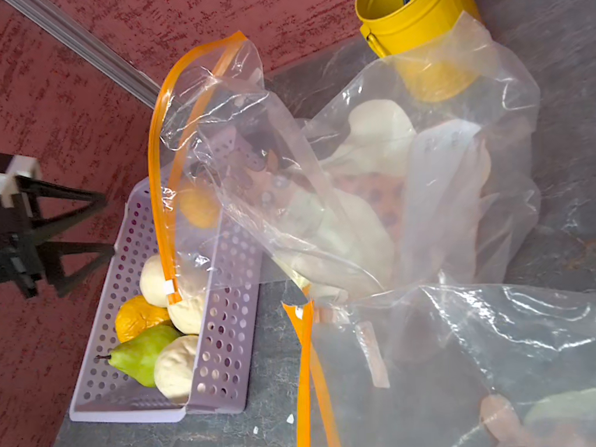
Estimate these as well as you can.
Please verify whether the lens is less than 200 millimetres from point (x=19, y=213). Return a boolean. False
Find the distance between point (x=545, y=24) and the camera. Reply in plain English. Around 380 millimetres.
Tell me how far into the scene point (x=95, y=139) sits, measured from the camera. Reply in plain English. Somewhere near 813 millimetres.
